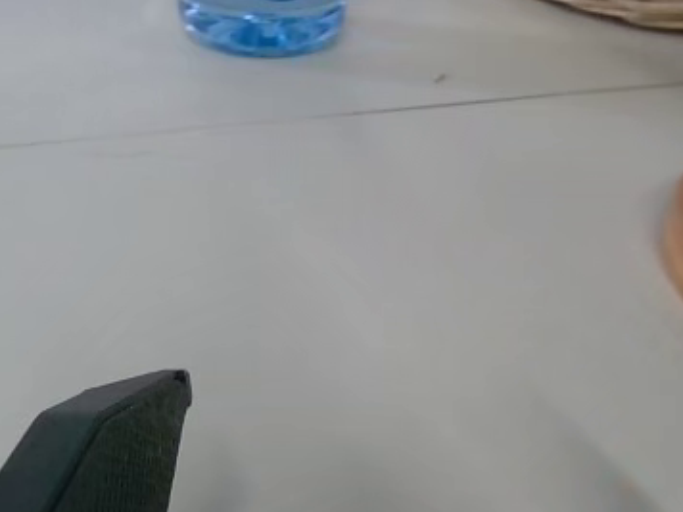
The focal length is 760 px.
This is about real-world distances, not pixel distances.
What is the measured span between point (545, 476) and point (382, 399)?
0.039 metres

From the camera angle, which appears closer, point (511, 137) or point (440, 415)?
point (440, 415)

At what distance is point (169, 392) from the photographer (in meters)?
0.096

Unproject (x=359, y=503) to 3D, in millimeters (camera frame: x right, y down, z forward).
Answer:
(3, 48, 142)

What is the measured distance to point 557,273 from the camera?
0.213 m

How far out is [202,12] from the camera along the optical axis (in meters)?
0.322

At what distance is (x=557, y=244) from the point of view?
22.4 cm

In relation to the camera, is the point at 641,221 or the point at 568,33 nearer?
the point at 641,221

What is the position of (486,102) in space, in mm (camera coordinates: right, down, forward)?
(57, -60, 301)

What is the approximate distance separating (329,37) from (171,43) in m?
0.068

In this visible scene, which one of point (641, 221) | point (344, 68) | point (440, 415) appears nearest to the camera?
point (440, 415)

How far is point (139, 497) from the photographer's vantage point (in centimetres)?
8.2

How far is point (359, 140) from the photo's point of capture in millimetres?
274

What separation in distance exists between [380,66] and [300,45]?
34 mm

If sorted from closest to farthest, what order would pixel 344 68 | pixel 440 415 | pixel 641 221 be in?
pixel 440 415, pixel 641 221, pixel 344 68

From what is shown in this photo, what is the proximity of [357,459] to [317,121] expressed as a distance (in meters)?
0.163

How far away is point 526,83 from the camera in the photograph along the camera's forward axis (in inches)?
12.42

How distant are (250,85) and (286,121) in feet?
0.101

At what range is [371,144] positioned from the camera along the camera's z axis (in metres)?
0.271

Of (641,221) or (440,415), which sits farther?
(641,221)

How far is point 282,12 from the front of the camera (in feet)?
1.022

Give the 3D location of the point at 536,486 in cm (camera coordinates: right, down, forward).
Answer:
(3.9, 4.6, 14.6)

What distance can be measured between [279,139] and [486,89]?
0.302 feet
